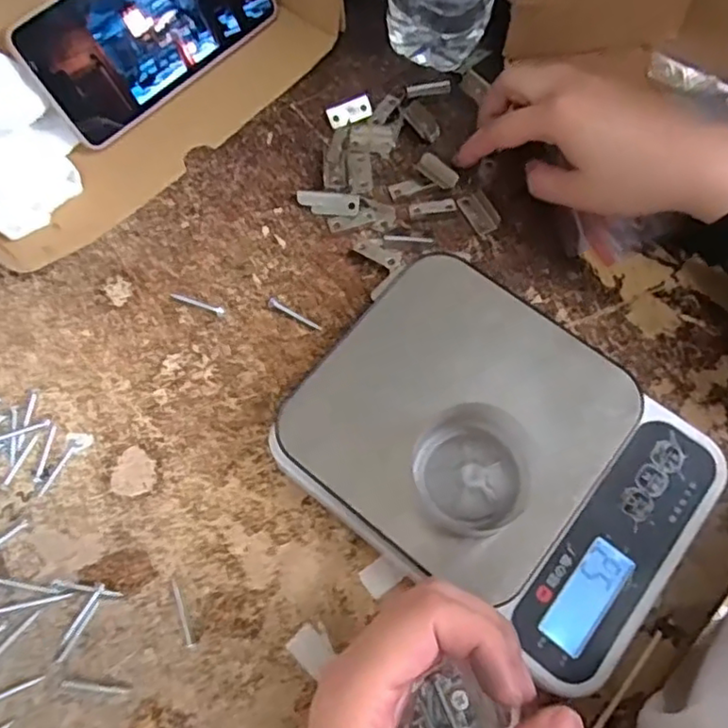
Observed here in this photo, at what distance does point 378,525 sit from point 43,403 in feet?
0.65

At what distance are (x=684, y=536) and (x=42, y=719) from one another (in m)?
0.31

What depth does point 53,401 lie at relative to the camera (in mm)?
347

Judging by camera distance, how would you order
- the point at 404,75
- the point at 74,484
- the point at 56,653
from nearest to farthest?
the point at 56,653 < the point at 74,484 < the point at 404,75

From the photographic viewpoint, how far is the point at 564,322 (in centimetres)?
36.4

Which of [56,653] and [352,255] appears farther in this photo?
[352,255]

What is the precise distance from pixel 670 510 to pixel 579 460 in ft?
0.18

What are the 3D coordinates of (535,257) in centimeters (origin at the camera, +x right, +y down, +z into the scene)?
(10.3, -6.4, 38.1)

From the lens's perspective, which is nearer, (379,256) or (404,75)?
(379,256)

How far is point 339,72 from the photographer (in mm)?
434

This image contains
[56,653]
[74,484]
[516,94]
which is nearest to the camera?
[56,653]

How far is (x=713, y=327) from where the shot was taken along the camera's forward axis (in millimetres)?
364

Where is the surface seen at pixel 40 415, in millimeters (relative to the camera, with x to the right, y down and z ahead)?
(-176, 28, 343)

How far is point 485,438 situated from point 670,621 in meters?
0.13

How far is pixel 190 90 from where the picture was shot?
42.0cm

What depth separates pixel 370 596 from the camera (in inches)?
12.25

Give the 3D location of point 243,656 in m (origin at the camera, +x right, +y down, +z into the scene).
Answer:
(-0.057, 0.140, 0.303)

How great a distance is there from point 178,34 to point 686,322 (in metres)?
0.36

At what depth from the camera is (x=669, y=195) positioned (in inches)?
12.44

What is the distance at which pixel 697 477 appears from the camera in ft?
1.02

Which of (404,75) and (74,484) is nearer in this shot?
(74,484)

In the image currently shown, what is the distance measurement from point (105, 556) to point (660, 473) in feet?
0.91

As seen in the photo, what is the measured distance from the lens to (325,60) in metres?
0.44
